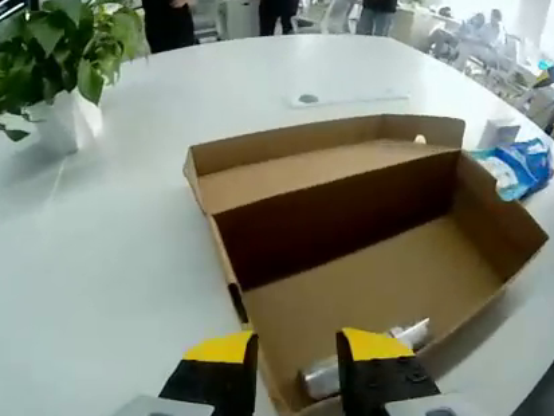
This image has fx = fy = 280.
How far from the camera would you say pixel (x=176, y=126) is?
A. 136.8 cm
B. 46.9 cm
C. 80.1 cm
B. 46.9 cm
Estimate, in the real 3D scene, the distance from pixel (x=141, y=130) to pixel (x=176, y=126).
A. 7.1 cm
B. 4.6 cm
A. 7.1 cm
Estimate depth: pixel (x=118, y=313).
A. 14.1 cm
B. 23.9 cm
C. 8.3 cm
B. 23.9 cm
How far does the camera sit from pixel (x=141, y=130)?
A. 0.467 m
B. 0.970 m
A. 0.467 m
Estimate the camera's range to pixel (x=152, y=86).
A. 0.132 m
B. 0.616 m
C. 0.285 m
B. 0.616 m
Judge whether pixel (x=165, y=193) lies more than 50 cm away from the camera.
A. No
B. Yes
A. No
